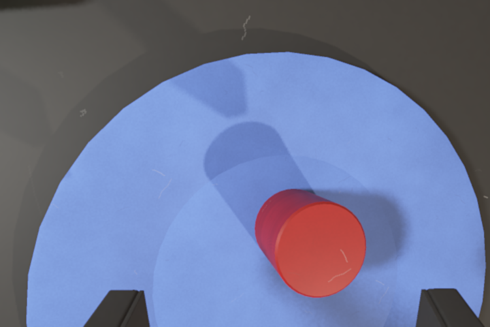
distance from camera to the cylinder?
153 mm
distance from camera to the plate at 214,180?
187 mm
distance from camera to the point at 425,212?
211 mm
